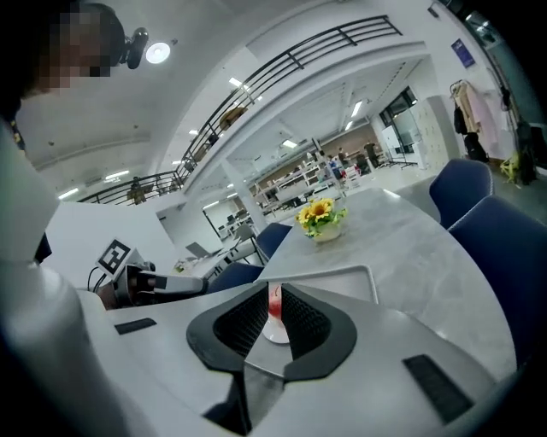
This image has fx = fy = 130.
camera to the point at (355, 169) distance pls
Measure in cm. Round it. Depth: 388 centimetres.
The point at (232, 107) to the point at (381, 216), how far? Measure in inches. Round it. About 149 inches apart.
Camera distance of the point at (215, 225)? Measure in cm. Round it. Looks like 523 centimetres.
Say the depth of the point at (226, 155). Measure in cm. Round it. I'd estimate 285 centimetres.
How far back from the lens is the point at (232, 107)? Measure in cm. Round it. Around 254 centimetres.
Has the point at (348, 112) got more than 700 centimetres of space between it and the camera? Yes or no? no
